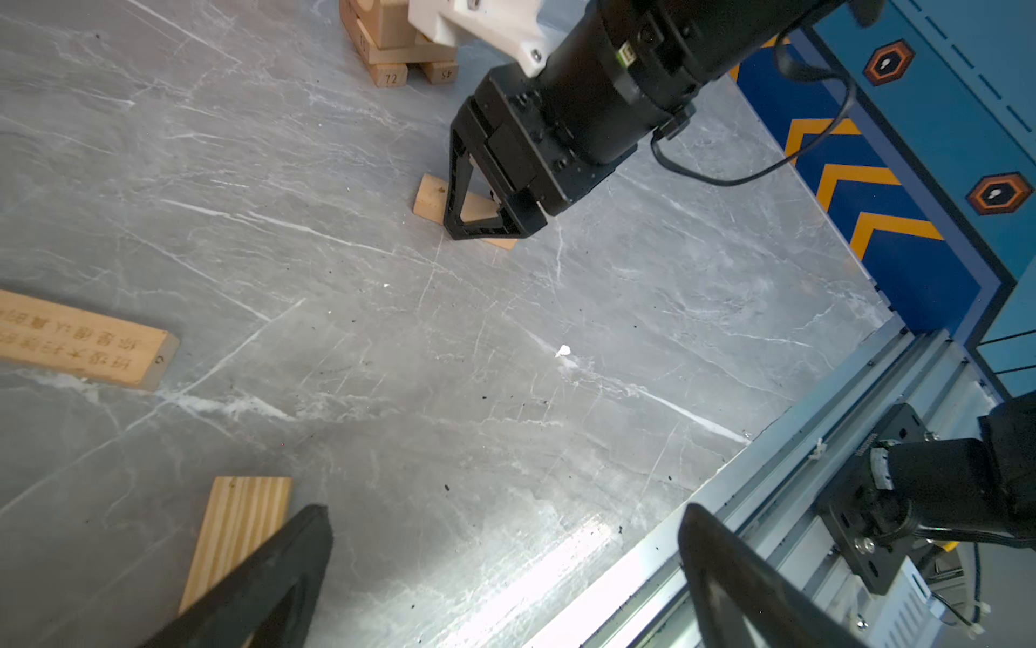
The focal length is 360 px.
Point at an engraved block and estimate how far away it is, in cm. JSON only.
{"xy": [84, 342], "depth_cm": 15.7}
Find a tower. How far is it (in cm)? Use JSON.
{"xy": [393, 39], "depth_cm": 26.3}
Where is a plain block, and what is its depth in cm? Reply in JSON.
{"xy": [240, 521], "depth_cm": 15.4}
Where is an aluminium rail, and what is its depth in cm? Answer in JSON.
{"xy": [785, 477], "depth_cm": 29.6}
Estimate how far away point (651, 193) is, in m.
0.365
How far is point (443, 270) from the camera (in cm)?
24.9
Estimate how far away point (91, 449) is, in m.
0.157
